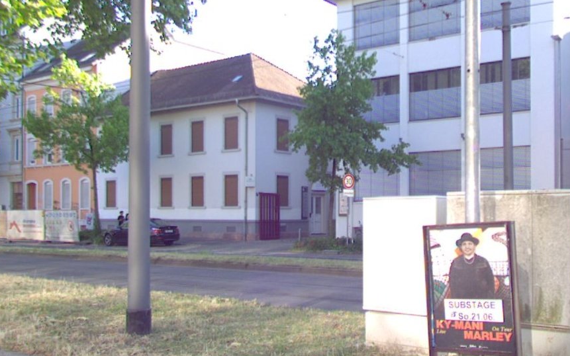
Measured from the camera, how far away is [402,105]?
31261mm

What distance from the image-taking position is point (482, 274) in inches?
172

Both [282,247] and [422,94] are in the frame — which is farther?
[282,247]

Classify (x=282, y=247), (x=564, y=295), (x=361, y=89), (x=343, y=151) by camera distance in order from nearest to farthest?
(x=564, y=295), (x=343, y=151), (x=361, y=89), (x=282, y=247)

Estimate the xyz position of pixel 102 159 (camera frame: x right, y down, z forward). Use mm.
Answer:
(-10194, -1027, 38243)

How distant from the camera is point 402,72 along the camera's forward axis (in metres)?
31.4

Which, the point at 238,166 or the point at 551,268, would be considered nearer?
the point at 551,268

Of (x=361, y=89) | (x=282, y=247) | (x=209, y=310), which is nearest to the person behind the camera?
(x=209, y=310)

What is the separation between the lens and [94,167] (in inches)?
1548

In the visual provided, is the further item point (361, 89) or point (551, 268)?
point (361, 89)

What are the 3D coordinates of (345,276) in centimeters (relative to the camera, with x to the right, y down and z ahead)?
(153, 241, 1653)

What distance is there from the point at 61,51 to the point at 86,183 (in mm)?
37146

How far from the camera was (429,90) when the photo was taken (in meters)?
31.0

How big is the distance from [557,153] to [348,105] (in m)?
9.02

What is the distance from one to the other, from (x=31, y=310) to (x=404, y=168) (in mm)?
21080

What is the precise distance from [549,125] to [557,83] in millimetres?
1817

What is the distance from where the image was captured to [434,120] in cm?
3033

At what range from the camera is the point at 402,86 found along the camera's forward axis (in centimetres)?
3129

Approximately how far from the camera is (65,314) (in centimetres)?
857

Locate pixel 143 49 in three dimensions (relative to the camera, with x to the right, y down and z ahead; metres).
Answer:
(-1.53, -1.36, 7.42)

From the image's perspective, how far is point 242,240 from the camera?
1472 inches

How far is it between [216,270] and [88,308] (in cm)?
1042

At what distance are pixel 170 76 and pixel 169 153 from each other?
31.0ft
